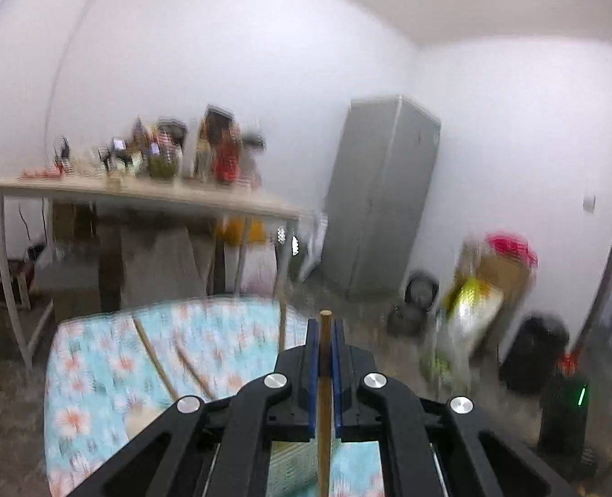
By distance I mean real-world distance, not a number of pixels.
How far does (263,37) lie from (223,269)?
6.092 feet

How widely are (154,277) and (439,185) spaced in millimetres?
2293

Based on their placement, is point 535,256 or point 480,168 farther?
point 480,168

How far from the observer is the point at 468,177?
1991mm

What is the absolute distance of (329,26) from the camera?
196.1 centimetres

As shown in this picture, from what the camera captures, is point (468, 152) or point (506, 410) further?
point (468, 152)

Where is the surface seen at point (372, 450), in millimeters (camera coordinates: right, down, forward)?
(96, 305, 332)

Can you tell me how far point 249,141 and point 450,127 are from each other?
5.785 ft

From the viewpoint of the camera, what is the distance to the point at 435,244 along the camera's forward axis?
2260mm

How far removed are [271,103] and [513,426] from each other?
2715 millimetres

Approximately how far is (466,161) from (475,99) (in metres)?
0.621

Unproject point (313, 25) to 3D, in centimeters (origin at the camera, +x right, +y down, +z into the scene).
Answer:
(2.4, -200.2, 189.9)

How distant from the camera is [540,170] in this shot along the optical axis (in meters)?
1.433

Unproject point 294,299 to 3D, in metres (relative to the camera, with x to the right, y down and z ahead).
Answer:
(-0.082, 0.364, 1.989)

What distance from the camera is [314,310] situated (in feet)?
6.166

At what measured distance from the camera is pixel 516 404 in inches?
42.03

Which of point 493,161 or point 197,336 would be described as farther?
point 493,161

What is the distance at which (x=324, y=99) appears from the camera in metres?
2.211

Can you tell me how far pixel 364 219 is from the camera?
82.42 inches

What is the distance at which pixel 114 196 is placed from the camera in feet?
2.225

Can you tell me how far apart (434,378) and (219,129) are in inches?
74.25

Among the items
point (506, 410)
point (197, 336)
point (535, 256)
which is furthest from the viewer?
point (535, 256)

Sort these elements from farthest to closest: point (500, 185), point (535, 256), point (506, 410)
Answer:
1. point (500, 185)
2. point (535, 256)
3. point (506, 410)
